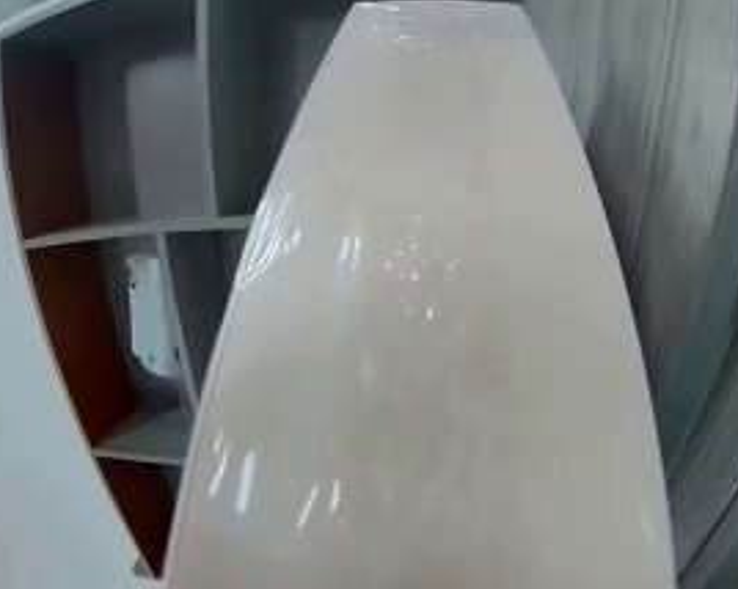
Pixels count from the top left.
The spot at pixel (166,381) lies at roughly 25.8 inches from the camera.
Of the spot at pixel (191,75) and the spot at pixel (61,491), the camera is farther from the spot at pixel (61,491).
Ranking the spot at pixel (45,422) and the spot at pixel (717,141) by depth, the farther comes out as the spot at pixel (45,422).
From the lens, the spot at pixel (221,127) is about 16.7 inches away.
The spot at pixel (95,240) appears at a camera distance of 23.4 inches.
